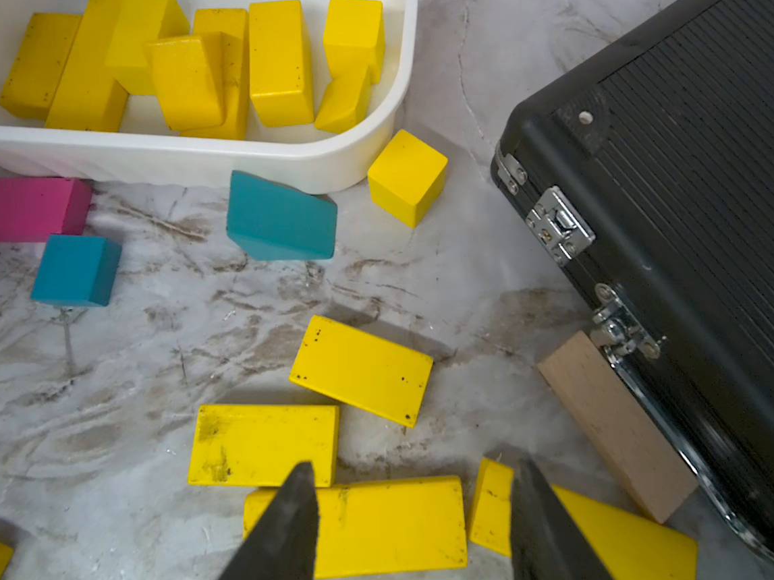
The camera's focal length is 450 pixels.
If the pink block at (15, 208) and the tan block at (610, 420) swapped places, which one would move rightward in the picture, the tan block at (610, 420) or the pink block at (15, 208)?
[A] the tan block
[B] the pink block
Answer:
[B] the pink block
Would a person facing the camera see the tan block at (610, 420) to the left of the yellow bar?
[A] yes
[B] no
Answer:
[A] yes
If the image were mirrored left-to-right, which side would the yellow bar be on relative to the pink block at (15, 208), right or left?
[A] left
[B] right
Answer:
[A] left
Should the gripper head left in the camera's view if it wants to get sideways closer to the teal block at (281, 214)?
[A] no
[B] yes
Answer:
[B] yes
